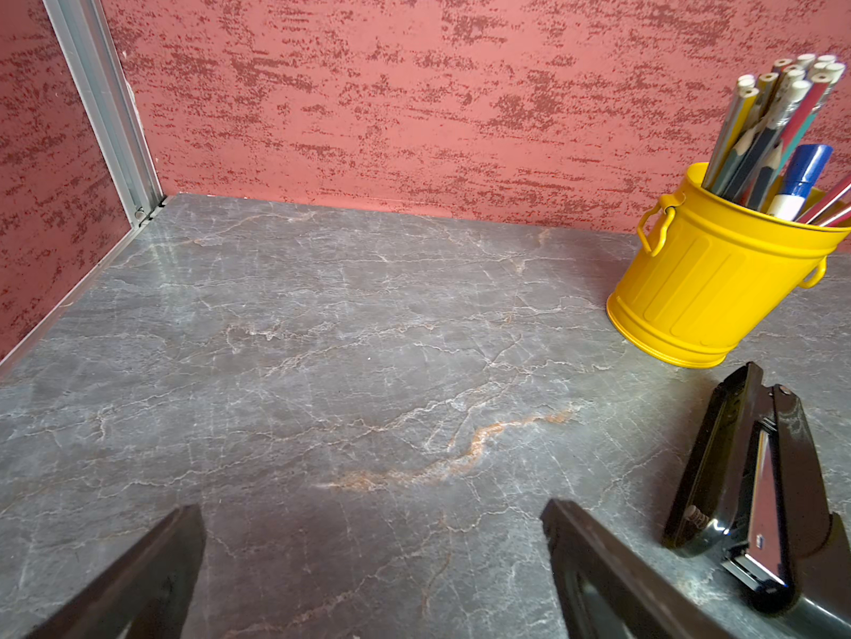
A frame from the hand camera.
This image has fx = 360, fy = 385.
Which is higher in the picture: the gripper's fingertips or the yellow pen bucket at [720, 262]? the yellow pen bucket at [720, 262]
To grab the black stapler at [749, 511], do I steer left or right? right
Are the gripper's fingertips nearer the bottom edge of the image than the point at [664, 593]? no
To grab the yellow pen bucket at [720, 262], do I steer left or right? right
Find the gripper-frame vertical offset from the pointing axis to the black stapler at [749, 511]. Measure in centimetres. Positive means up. -7.4
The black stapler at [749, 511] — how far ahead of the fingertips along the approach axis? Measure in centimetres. 5.7
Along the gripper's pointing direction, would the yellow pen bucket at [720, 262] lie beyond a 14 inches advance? no
